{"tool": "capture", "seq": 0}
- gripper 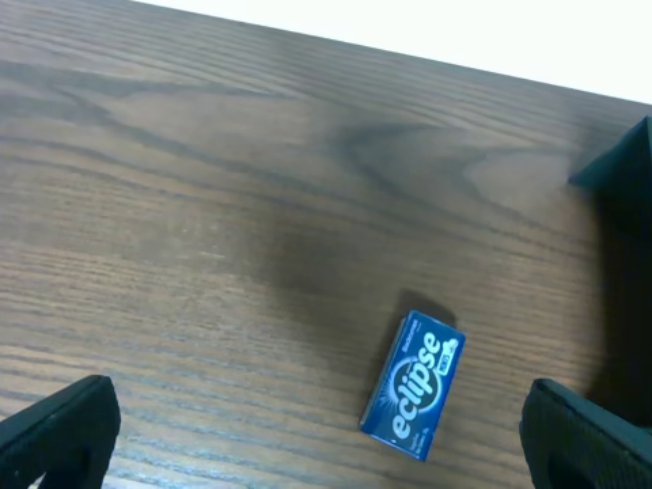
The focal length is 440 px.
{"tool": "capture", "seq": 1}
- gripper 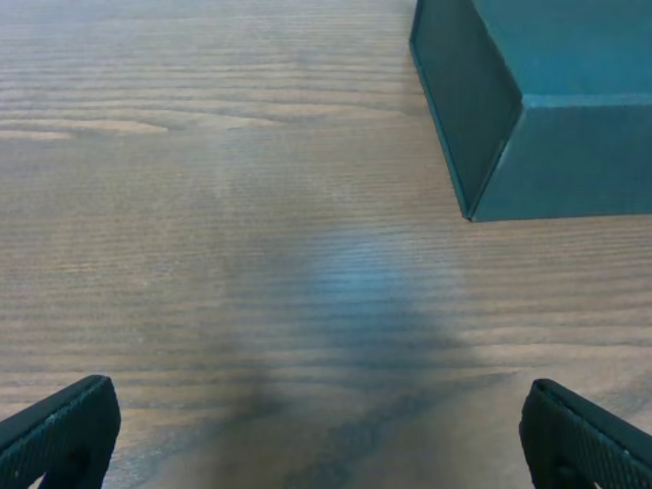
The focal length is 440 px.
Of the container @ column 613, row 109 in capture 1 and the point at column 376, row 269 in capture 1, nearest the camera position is the container @ column 613, row 109 in capture 1.
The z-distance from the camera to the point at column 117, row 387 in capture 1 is 194 mm.
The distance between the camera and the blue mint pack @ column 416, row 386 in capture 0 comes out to 255 mm.
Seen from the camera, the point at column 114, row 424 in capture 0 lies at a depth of 96 mm.
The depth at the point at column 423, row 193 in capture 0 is 325 mm.
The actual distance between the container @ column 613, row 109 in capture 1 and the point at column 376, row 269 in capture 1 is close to 128 mm.
